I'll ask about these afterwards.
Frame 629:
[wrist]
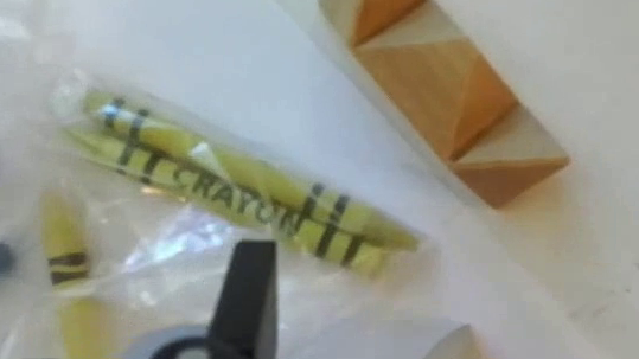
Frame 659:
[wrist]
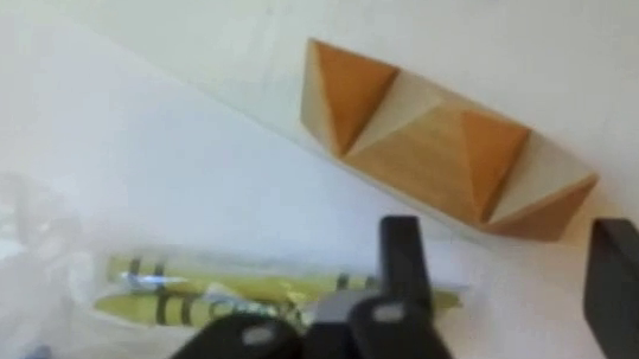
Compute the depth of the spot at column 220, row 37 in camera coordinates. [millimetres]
It's roughly 204 mm from the lens.

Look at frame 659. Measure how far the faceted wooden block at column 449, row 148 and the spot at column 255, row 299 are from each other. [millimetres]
They're about 60 mm apart.

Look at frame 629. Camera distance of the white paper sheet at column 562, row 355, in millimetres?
The depth is 203 mm.

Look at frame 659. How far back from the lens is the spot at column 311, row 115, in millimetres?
Around 189 mm.

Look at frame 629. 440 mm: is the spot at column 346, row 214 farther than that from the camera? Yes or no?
No

